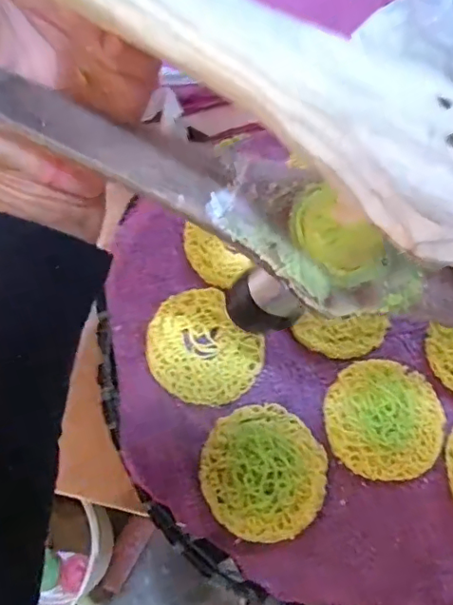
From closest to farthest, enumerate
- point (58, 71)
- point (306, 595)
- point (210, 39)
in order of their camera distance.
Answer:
point (210, 39) → point (58, 71) → point (306, 595)

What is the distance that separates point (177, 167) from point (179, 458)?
7.87 inches

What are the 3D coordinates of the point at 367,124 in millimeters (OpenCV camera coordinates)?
(41, -51, 152)

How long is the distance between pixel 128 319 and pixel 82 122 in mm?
195

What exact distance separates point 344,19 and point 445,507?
47.5 cm

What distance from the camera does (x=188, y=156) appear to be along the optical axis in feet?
0.704

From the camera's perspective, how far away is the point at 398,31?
488mm

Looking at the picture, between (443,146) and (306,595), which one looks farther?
(306,595)

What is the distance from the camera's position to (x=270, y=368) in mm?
369

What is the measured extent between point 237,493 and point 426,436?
0.128 meters

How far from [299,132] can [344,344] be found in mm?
238

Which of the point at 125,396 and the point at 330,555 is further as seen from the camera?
the point at 125,396

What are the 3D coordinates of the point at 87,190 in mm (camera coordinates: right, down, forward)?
(-59, -47, 226)

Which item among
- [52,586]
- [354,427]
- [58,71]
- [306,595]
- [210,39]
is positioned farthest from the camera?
[52,586]

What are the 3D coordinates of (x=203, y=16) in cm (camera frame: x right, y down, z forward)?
(-0.6, -8.0, 14.8)

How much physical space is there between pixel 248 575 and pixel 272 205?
0.711 ft

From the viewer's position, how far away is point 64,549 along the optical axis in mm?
927

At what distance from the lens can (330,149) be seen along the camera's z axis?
154mm

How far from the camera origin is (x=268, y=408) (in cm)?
35.6

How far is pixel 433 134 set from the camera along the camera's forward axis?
0.157 metres

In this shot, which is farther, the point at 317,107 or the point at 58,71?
the point at 58,71

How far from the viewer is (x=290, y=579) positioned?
308 millimetres

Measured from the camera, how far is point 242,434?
1.111ft
